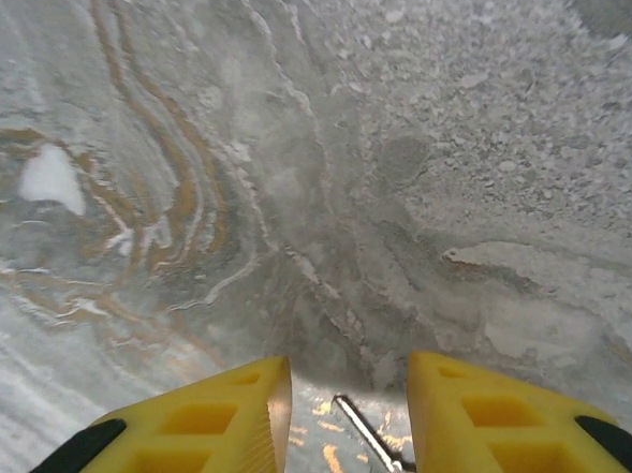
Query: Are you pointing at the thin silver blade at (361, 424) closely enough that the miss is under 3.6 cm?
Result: Yep.
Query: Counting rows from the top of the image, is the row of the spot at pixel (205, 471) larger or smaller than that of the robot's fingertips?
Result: Larger.
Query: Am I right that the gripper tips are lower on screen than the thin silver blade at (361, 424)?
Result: Nope.
